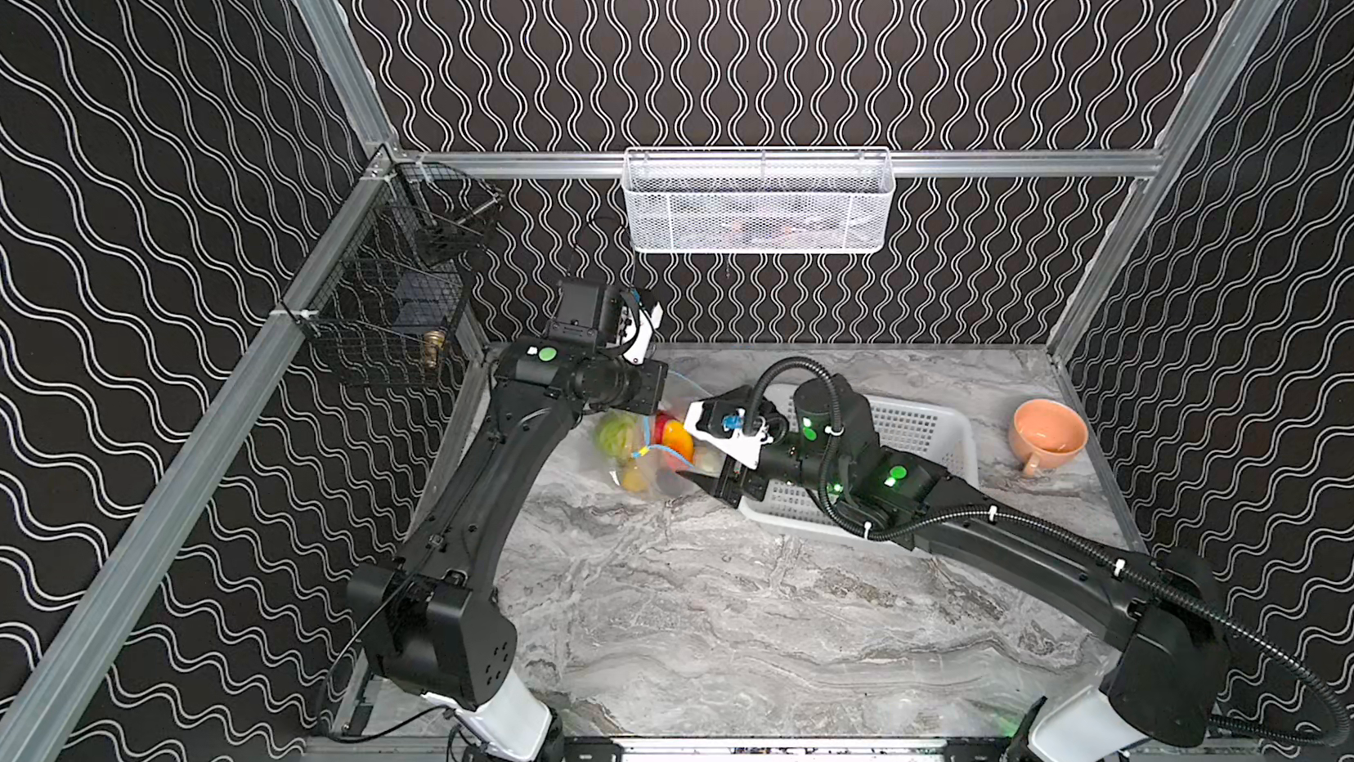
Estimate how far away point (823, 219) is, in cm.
97.7
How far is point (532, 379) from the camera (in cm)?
53.9
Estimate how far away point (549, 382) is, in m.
0.536
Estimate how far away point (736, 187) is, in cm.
60.7
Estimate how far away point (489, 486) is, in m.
0.481
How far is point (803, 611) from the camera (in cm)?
89.4
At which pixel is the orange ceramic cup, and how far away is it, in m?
(1042, 433), 1.065 m
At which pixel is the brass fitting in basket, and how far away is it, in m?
(432, 339), 0.829 m
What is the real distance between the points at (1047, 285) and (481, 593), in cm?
111.1
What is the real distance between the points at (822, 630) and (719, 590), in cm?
16.0
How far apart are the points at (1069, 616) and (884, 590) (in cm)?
39.2
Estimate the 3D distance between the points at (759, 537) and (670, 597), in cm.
16.6
